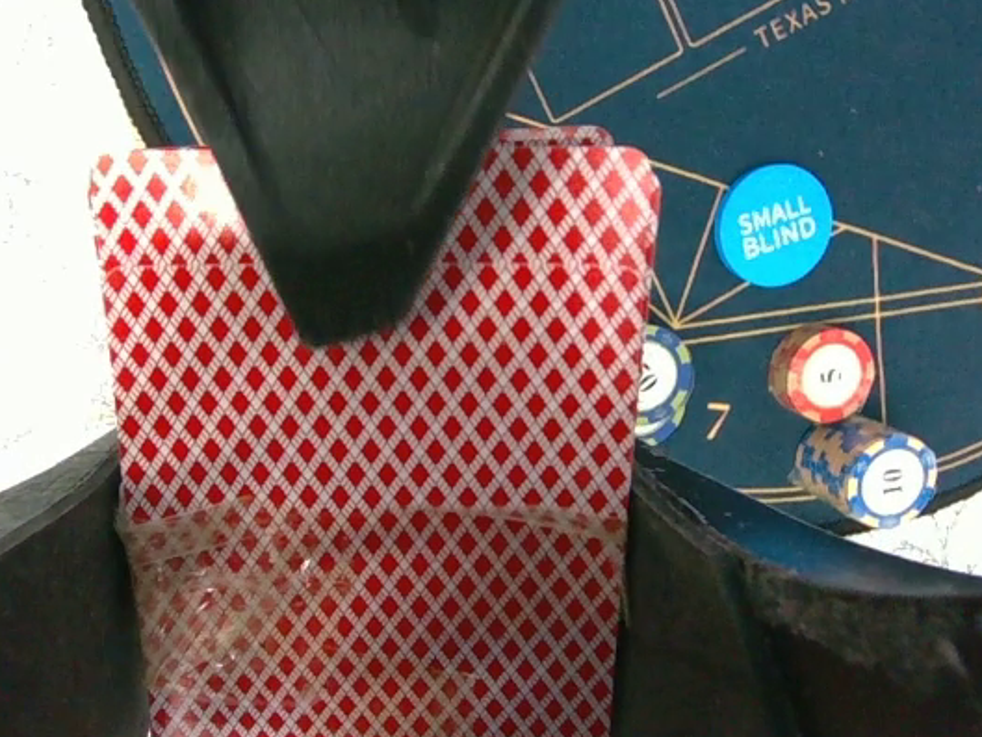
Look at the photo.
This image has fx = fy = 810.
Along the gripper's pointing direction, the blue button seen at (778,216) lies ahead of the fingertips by 0.160 m.
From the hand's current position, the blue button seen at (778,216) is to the right.
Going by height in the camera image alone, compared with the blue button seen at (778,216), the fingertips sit lower.
